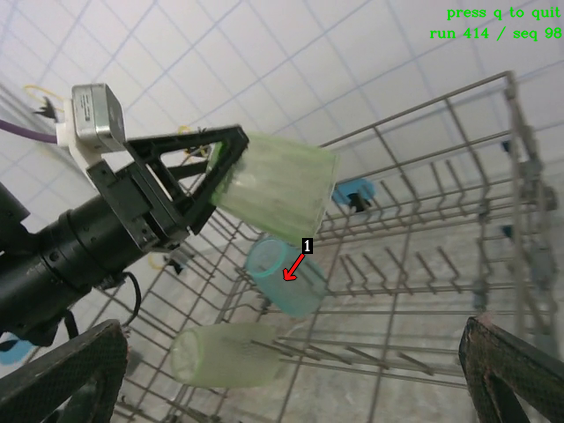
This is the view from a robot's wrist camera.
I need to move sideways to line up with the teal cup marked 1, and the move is 0.4 cm left.
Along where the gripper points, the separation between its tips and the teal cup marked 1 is 26.0 cm.
